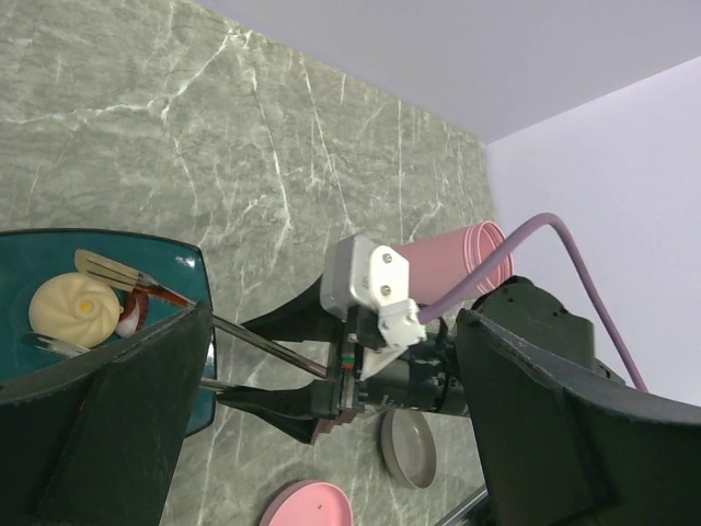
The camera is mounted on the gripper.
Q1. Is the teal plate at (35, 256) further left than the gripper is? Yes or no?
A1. Yes.

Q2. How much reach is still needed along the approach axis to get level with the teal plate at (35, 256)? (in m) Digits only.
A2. 0.124

